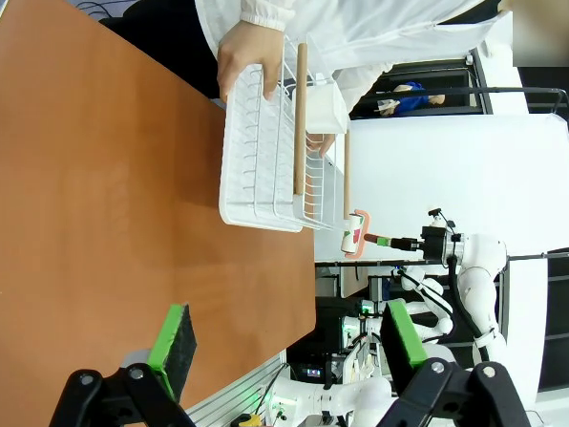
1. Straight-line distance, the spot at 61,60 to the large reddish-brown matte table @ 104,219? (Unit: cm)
That's roughly 21.8 centimetres.
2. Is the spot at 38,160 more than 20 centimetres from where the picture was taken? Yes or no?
Yes
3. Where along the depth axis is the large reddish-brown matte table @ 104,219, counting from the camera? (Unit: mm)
Somewhere near 410 millimetres.
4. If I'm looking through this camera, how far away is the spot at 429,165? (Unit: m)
Somewhere near 1.984 metres.
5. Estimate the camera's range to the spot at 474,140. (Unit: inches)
Its depth is about 75.1 inches.
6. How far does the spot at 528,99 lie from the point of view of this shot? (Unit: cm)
Roughly 253.8 centimetres from the viewpoint.
